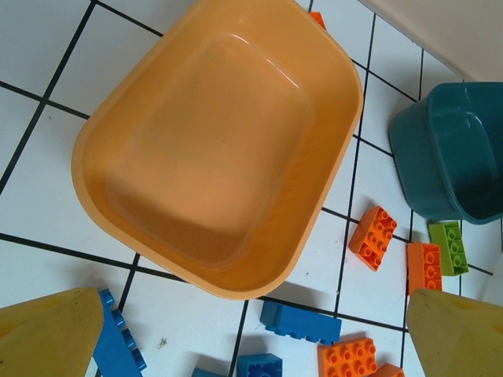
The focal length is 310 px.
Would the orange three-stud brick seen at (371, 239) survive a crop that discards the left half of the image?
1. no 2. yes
2
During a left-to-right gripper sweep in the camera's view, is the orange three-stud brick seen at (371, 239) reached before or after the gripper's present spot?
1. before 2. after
2
